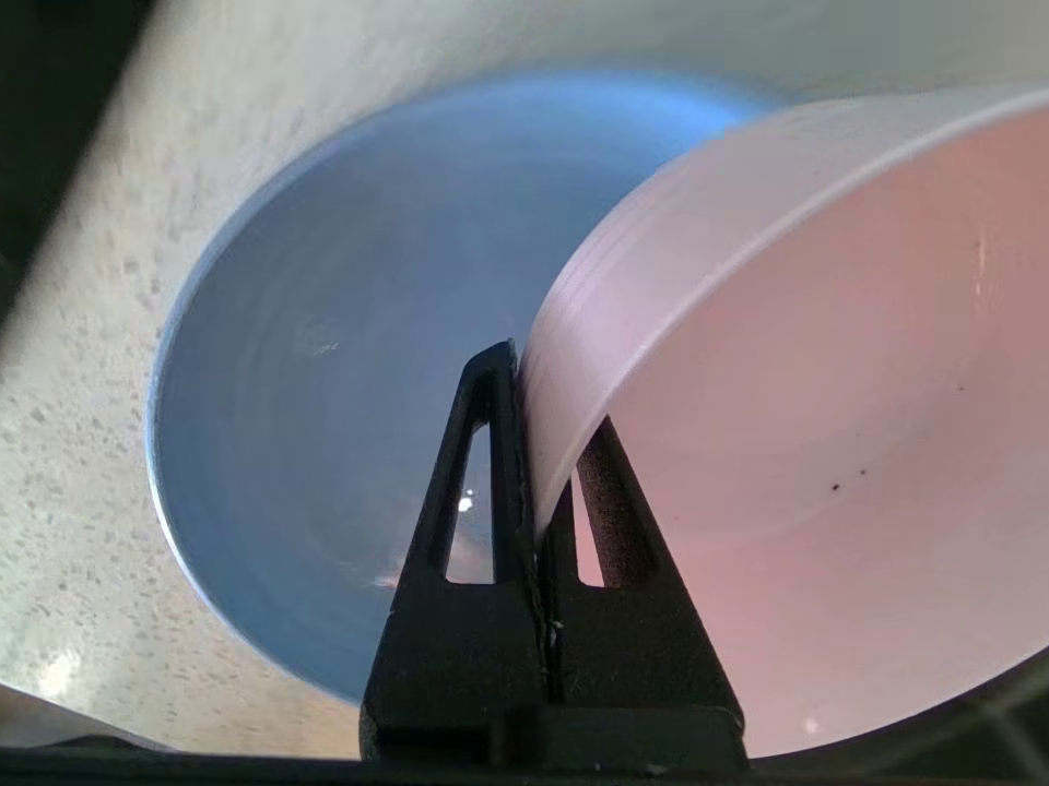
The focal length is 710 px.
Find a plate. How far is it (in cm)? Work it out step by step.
Location: (314, 383)
Endpoints: (200, 595), (554, 78)
Apparent size = √((554 − 200)² + (595 − 78)²) = 627 px
Real size ≈ 16.8 cm
Depth = focal length × real size / apparent size = 710 × 16.8 / 627 = 19.0 cm
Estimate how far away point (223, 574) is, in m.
0.208
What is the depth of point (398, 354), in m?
0.195
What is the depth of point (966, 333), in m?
0.142
